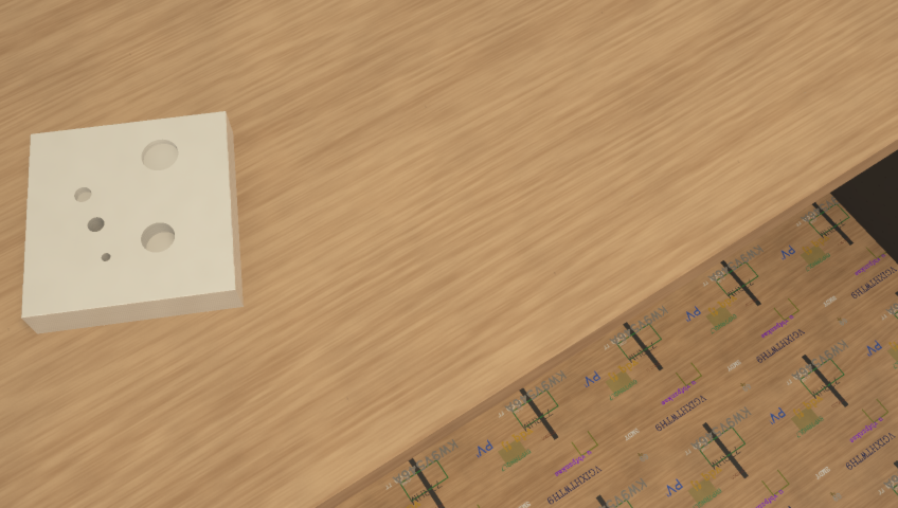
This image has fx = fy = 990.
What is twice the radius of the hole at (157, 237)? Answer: Approx. 2 cm.
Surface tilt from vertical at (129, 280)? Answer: Approx. 90 degrees.
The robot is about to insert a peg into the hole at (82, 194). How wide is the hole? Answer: Approx. 1 cm.
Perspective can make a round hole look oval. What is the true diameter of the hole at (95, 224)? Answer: Approx. 1 cm.
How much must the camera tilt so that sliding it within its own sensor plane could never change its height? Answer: Approx. 27 degrees.
